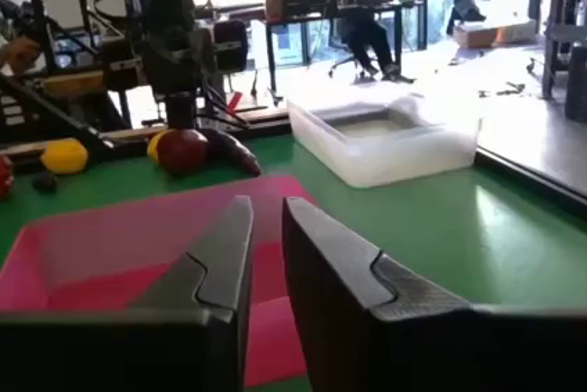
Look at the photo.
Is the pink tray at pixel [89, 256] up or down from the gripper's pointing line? In the tool frame, pointing straight at the pink tray at pixel [89, 256] requires the gripper to move down.
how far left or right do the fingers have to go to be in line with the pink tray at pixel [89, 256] For the pink tray at pixel [89, 256]: 14.8 centimetres to the left.
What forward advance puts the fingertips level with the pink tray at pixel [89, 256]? Approx. 26.4 centimetres.
